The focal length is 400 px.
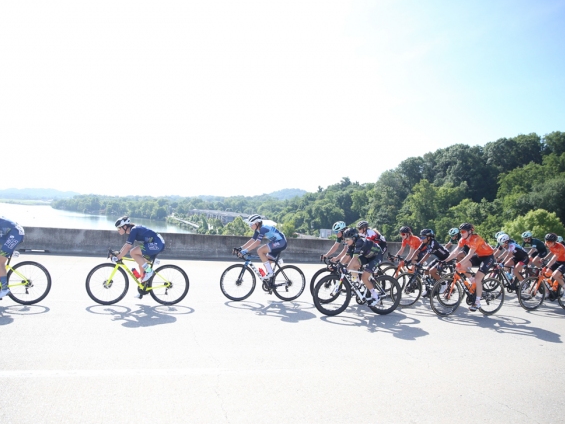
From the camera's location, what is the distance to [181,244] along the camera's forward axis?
47.7 ft

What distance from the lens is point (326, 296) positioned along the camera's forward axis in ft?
25.1

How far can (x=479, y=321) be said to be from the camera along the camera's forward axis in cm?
797

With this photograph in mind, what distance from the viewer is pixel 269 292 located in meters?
8.43

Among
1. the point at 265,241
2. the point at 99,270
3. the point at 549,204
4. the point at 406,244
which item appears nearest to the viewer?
the point at 99,270

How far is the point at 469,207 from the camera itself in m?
74.5

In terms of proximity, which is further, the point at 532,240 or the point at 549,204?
the point at 549,204

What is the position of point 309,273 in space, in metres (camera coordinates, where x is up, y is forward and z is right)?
(-1.99, 12.86, 0.86)

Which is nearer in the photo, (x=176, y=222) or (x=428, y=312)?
(x=428, y=312)

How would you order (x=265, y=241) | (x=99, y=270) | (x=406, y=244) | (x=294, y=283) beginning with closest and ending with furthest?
(x=99, y=270) → (x=294, y=283) → (x=406, y=244) → (x=265, y=241)

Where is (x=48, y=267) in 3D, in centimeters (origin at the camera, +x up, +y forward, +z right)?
(-151, 1045, -637)

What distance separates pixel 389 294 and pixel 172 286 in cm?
426

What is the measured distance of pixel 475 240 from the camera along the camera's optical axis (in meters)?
8.55

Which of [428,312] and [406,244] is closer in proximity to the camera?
[428,312]

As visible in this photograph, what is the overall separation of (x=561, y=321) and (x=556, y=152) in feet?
296

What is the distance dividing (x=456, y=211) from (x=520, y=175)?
11932 millimetres

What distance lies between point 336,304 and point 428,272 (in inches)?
112

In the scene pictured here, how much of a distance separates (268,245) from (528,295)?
20.2ft

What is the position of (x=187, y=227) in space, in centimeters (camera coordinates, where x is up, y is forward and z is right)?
(-300, 7600, -1850)

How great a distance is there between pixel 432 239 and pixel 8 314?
8.73 metres

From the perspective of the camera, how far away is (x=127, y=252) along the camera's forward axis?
7293 mm

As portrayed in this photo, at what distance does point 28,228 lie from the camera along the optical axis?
13.2 m

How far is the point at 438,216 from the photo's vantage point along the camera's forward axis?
7851 centimetres
